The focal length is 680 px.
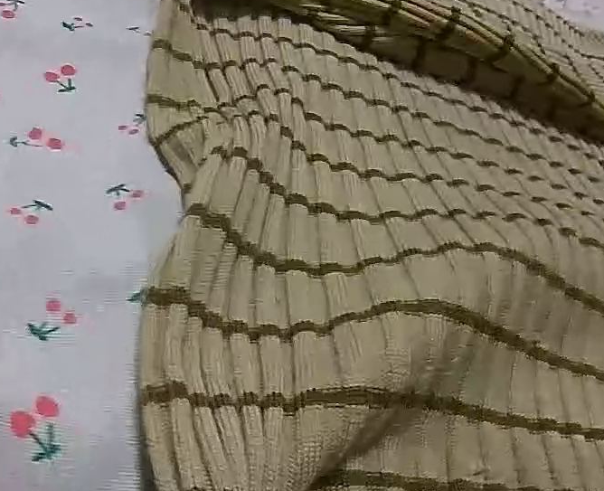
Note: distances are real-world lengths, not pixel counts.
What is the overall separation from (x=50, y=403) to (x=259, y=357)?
0.185ft

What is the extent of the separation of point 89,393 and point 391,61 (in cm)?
24.0

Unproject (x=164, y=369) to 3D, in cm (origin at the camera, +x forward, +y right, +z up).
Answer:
(16.2, -3.4, -3.0)

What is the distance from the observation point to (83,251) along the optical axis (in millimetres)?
192

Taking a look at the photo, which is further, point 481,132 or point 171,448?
point 481,132

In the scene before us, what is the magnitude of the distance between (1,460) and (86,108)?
0.14 metres

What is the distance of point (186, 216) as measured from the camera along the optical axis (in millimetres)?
193

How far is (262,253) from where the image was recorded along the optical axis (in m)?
0.20

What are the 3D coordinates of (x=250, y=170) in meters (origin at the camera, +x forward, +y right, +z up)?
(0.215, -0.016, 0.024)

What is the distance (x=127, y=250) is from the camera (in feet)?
0.65

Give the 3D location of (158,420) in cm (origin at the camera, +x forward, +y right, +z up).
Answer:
(15.3, -3.4, -4.1)

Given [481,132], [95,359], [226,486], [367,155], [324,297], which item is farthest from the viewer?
[481,132]

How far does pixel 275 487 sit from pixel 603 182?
0.904 feet

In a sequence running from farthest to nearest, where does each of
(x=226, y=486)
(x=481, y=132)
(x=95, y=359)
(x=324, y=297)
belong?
(x=481, y=132) → (x=324, y=297) → (x=95, y=359) → (x=226, y=486)

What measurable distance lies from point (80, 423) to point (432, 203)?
0.501 ft

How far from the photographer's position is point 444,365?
7.87 inches

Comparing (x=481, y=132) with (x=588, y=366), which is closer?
(x=588, y=366)

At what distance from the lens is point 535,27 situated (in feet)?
1.49

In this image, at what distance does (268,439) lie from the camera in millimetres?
161

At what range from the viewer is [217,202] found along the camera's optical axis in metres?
0.20

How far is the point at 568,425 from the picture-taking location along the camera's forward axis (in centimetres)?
21.8

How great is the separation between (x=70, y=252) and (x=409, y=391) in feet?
0.35
